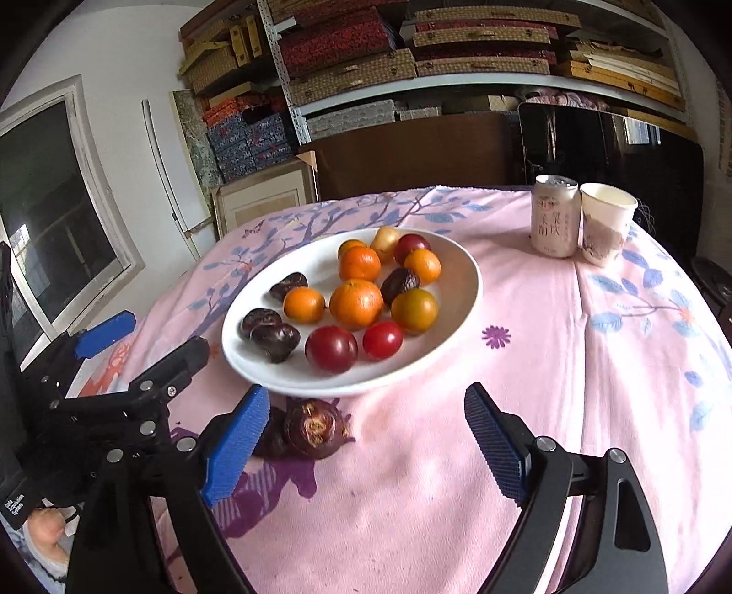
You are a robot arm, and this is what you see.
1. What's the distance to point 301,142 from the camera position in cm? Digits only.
108.5
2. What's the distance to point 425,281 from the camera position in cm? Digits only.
27.1
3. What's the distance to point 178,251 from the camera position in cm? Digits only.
119.3
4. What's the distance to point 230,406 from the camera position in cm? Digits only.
22.1
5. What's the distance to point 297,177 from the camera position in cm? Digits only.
111.6
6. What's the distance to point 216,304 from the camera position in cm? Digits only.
37.6
